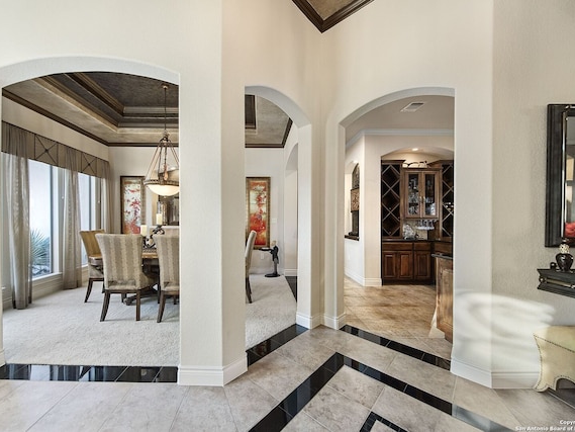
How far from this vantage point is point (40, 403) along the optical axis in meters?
1.80

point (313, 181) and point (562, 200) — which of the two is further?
point (313, 181)

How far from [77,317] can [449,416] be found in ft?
13.1

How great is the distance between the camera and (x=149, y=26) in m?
2.07

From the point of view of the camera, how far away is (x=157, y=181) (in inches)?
150

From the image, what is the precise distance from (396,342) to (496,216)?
4.98ft

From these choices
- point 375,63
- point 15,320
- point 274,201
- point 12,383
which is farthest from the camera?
point 274,201

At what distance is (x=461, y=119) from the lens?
222 centimetres

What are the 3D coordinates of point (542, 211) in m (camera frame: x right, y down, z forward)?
(1.90, -0.03, 2.12)

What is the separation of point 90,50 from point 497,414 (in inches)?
150

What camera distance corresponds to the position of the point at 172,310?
12.0 ft

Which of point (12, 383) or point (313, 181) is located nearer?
point (12, 383)

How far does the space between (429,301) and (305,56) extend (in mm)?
3789

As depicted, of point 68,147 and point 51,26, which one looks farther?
point 68,147

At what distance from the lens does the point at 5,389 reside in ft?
6.32

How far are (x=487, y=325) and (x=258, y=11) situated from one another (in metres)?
3.18

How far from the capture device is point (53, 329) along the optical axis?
2.98m

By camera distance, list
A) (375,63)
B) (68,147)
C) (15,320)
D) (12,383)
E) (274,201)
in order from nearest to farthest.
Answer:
1. (12,383)
2. (375,63)
3. (15,320)
4. (68,147)
5. (274,201)

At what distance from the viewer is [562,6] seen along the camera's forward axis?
212 centimetres

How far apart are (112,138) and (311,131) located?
4695 millimetres

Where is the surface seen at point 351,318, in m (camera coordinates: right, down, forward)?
(0.79, 1.27, 3.45)

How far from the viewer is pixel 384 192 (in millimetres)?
5476

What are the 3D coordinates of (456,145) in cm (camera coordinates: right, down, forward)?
(136, -57, 226)
